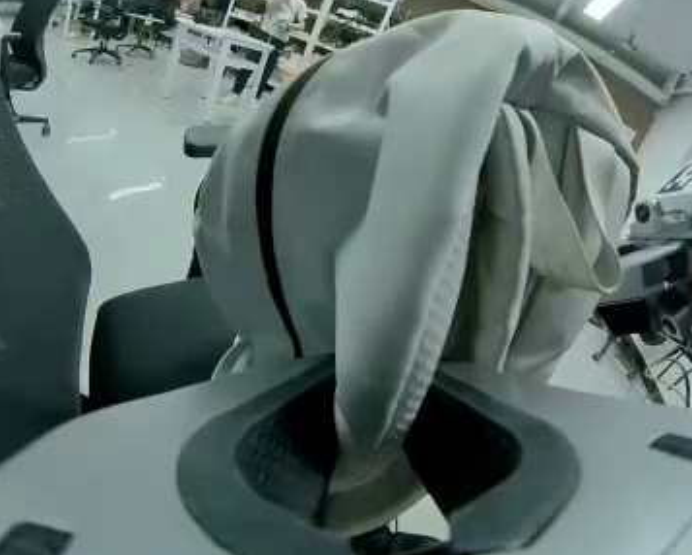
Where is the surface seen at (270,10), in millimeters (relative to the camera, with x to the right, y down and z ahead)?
(-884, -2763, 2274)

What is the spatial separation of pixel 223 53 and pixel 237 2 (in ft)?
11.31

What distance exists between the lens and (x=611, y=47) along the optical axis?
81.13 inches

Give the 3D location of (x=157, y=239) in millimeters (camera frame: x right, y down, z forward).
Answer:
(-832, -136, 1188)

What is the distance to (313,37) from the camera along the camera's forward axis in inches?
130.72

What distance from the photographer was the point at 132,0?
2.58m

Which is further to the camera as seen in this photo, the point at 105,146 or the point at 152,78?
the point at 152,78

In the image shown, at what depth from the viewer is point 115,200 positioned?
3.974 feet

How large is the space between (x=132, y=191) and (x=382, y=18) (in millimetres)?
3884

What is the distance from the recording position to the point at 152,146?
5.429ft

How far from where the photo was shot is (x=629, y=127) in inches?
100.35

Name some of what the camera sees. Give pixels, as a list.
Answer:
- bag [406, 158]

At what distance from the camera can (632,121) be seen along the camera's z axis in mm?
2480

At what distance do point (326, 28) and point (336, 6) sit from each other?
0.35 m

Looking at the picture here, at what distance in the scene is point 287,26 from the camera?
92.70 inches

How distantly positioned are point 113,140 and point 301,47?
11.453 ft
